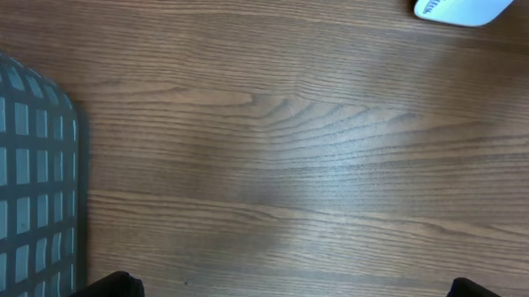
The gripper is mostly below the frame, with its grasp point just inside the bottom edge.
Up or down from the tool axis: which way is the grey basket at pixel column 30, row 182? down
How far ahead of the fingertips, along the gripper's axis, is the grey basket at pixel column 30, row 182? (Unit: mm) 142mm
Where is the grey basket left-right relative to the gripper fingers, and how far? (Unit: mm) 197mm left
